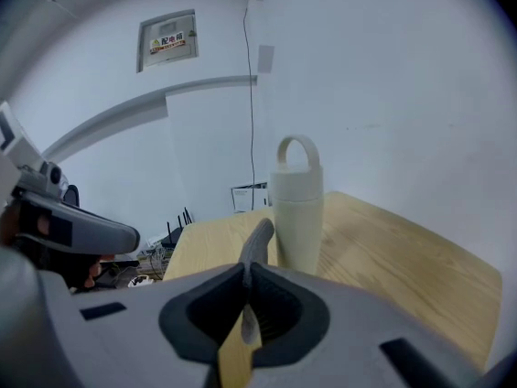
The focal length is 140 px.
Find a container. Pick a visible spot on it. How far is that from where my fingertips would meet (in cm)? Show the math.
Where the fingertips would meet: at (238, 260), depth ≈ 10.7 cm
Container: at (296, 211), depth ≈ 13.4 cm
Ahead = object depth − fingertip depth = 13.4 − 10.7 = 2.7 cm
Right of the fingertips ≈ 5.7 cm
Down from the fingertips ≈ -3.7 cm
Straight-line distance = √(ahead² + right² + down²) = √(2.7² + 5.7² + (-3.7)²) = 7.3 cm
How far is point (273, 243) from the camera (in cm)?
29.7
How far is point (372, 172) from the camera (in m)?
0.346
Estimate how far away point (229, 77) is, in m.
0.777
